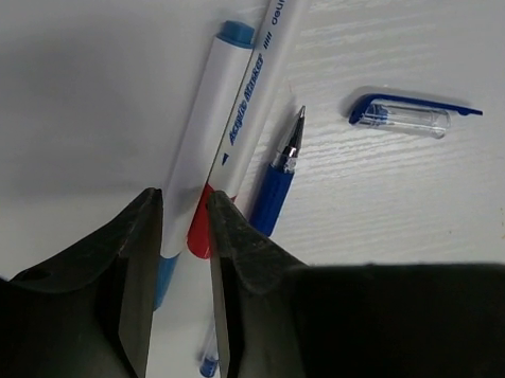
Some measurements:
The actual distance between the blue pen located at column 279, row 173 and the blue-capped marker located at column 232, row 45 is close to 0.051 m.
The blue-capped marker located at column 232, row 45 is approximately 0.013 m in width.
